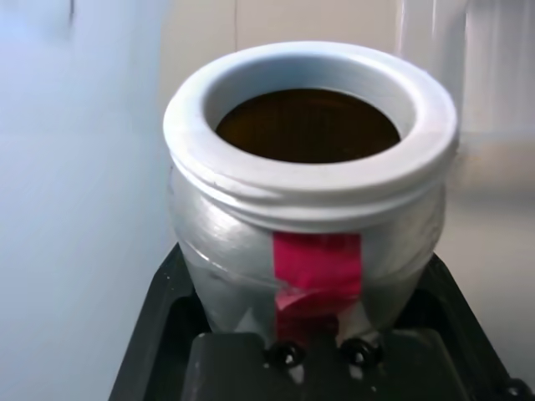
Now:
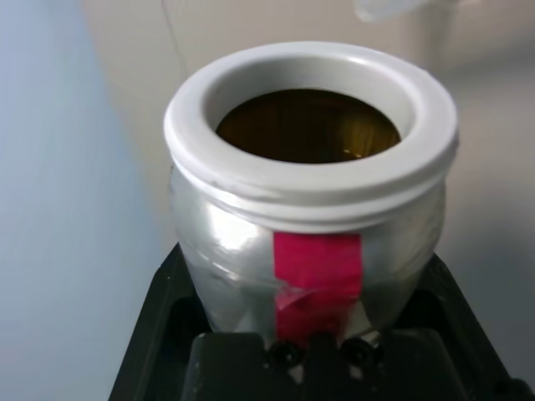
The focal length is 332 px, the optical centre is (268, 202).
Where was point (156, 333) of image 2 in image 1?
on the gripper
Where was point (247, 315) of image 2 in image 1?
on the gripper
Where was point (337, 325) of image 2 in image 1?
on the gripper
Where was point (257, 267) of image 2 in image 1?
moved
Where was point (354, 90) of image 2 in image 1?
moved
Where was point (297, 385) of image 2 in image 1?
on the gripper
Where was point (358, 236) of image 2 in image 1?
on the gripper
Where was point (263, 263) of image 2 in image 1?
moved
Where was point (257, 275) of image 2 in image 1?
moved
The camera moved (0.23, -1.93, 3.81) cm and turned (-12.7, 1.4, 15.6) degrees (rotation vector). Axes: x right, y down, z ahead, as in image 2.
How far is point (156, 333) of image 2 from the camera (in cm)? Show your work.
Same point in image 1: it moves with the camera, so can't triangulate
Depth by eye ≈ 7.2 cm
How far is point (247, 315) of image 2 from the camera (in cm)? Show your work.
Same point in image 1: it moves with the camera, so can't triangulate
Depth by eye ≈ 7.0 cm
